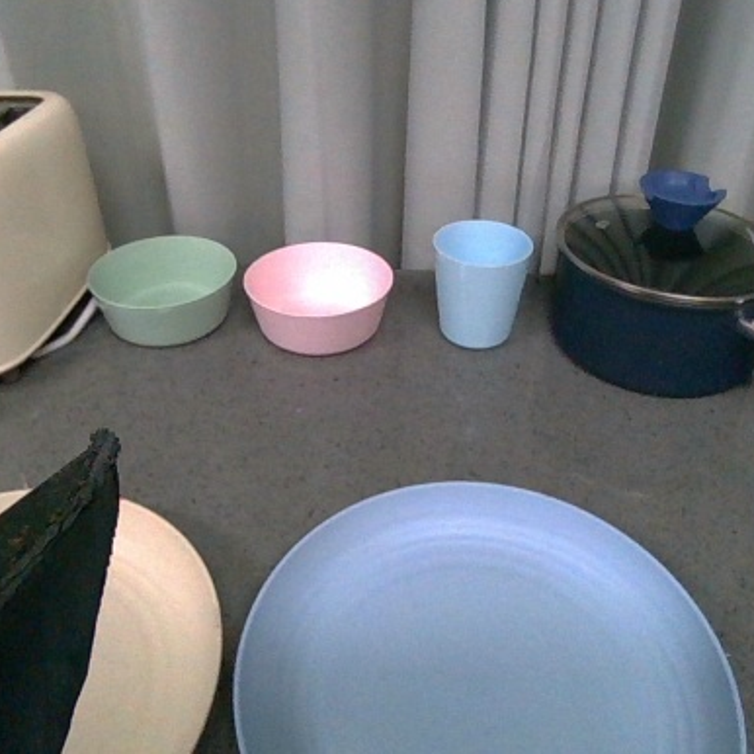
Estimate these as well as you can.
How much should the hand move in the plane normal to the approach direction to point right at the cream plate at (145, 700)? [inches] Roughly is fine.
Left by 4 inches, then down by 10 inches.

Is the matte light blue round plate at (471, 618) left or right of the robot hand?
Right.

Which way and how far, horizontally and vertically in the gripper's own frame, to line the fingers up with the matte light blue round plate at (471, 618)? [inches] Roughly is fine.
Right by 2 inches, then down by 10 inches.

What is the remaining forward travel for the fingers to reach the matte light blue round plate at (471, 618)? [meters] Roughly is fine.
0.18 meters.

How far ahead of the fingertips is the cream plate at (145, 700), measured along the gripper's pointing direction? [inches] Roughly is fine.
5 inches.

